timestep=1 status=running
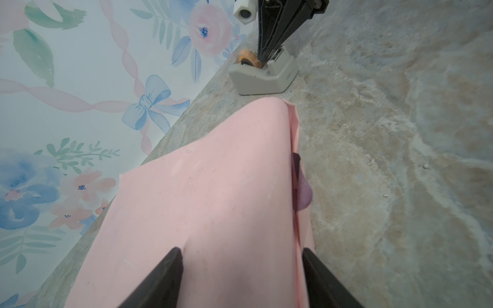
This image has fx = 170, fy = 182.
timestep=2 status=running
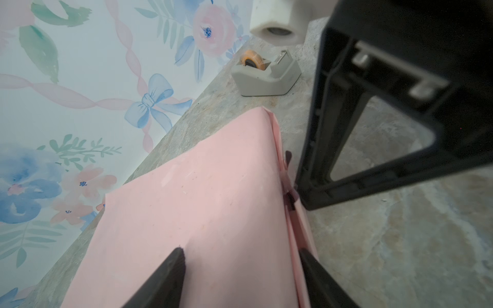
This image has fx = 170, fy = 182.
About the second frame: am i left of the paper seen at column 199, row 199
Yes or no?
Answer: no
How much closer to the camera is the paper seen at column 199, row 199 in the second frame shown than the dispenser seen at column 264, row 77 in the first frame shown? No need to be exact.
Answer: 6 in
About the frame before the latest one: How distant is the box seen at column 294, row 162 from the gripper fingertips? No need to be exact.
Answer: 2 in
